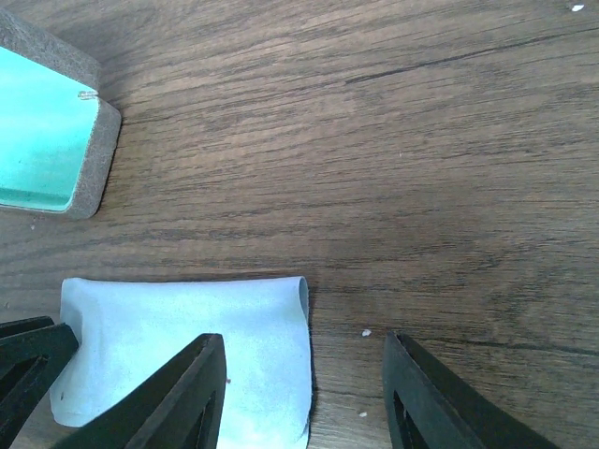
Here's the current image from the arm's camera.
<question>In which lateral direction, left or right, does the cloth near 129,326 sit relative to the gripper?</question>
<answer>Left</answer>
<question>Is the gripper going to be short of the cloth near 129,326 even after moving 30 mm in the direction it points?</question>
<answer>Yes</answer>
